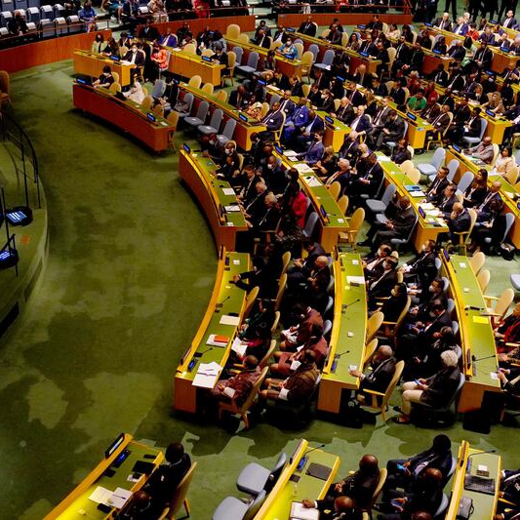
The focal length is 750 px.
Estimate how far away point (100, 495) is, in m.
7.842
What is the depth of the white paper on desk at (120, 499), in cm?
783.2
